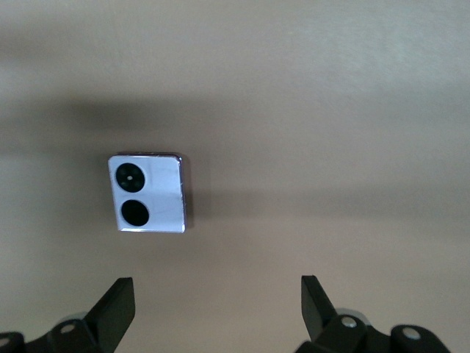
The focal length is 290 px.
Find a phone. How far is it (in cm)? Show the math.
Pixel: (145, 179)
Edge pixels: (145, 153), (148, 231)
Apparent size = √((148 - 145)² + (231 - 153)²) = 78 px
Actual size ≈ 8.3 cm
Depth = focal length · actual size / apparent size = 290 · 8.3 / 78 = 30.9 cm
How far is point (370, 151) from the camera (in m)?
0.272
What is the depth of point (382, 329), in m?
0.335
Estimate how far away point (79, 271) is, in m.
0.350
